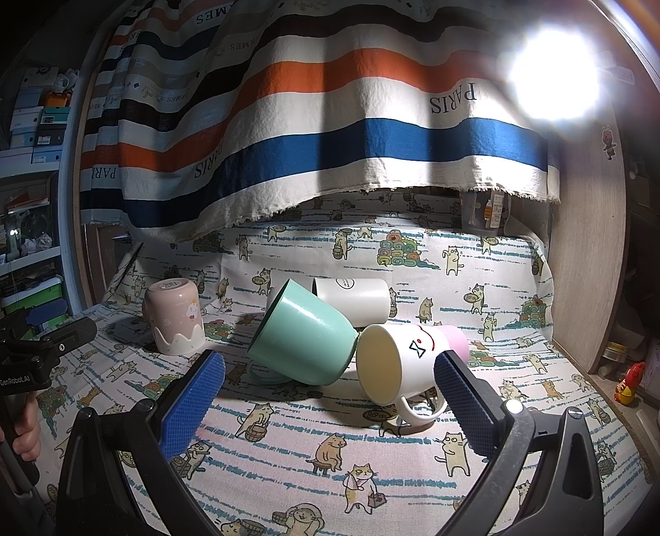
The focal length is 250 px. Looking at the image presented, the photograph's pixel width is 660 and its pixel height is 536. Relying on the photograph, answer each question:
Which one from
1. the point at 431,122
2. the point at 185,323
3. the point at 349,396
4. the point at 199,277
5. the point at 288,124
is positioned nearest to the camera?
the point at 349,396

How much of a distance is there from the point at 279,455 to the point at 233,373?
5.25 inches

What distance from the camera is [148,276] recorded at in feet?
1.706

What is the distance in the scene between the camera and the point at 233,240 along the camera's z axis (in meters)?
0.484

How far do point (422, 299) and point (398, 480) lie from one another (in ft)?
1.043

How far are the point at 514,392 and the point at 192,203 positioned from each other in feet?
1.966

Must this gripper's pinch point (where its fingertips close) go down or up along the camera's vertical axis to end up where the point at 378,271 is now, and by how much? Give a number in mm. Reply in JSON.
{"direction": "up", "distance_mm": 49}

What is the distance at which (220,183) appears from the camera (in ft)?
1.162

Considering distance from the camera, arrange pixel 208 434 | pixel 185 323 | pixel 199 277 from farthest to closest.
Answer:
pixel 199 277 → pixel 185 323 → pixel 208 434

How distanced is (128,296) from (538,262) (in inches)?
36.37

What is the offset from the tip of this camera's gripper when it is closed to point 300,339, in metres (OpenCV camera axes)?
(-0.027, 0.016, 0.087)

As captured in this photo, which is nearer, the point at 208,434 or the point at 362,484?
the point at 362,484

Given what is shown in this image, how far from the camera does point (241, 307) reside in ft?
1.522

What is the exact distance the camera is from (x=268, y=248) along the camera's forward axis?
0.468m

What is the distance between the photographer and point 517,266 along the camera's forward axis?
374 millimetres

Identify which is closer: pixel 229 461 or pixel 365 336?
pixel 229 461

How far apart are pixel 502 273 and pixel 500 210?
4.48 inches

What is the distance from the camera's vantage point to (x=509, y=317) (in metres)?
0.377

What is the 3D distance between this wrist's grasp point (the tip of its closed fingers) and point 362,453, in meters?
0.117

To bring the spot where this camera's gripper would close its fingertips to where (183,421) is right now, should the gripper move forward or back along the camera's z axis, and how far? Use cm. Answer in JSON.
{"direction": "back", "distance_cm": 6.4}

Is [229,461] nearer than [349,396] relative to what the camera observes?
Yes

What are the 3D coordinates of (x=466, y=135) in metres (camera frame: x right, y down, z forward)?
(0.216, -0.226, 0.312)

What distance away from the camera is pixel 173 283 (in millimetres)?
315

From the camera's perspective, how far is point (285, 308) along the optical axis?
0.216 meters

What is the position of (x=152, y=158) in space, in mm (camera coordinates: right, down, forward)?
(-418, -284, 439)

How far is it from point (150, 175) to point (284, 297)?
1.601 ft

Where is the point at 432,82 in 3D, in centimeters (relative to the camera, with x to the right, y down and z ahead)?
(19.0, -36.4, 33.6)
